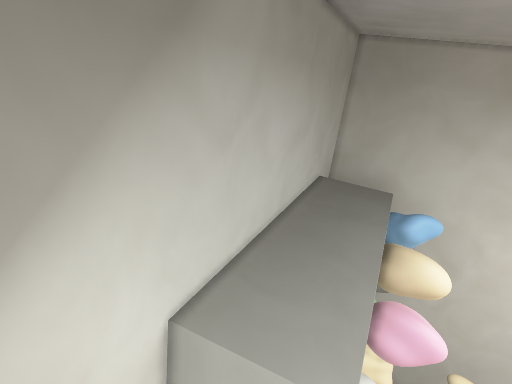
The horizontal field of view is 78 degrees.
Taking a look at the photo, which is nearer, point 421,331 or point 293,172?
point 421,331

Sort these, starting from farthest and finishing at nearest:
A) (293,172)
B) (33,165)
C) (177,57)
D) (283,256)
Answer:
(293,172) → (283,256) → (177,57) → (33,165)

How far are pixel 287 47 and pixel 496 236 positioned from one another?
2.177 metres

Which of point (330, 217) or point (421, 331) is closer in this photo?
point (421, 331)

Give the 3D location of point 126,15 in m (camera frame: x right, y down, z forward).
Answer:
(-0.210, -0.287, 0.517)

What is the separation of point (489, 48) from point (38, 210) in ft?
8.451

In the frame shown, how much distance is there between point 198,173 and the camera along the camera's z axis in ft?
2.751

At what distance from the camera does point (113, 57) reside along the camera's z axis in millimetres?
515

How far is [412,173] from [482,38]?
0.960 m

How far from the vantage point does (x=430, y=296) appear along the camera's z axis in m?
1.448

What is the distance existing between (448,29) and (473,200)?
123.8cm

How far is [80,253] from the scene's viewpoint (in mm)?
558

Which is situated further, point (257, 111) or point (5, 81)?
point (257, 111)

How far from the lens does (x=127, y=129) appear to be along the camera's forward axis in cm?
58.1

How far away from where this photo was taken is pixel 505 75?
6.689 ft

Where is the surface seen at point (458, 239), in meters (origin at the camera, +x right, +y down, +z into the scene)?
(1.548, 0.363, 2.431)

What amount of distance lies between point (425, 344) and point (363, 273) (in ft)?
0.978

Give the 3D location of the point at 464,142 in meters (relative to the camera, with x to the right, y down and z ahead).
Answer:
(1.466, -0.348, 2.236)

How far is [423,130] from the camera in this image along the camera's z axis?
2322mm

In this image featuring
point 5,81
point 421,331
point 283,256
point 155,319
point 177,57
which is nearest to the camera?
point 5,81

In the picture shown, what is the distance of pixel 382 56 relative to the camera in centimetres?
229.9

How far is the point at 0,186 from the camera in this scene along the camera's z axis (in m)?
0.414

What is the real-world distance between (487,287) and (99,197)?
2874 mm
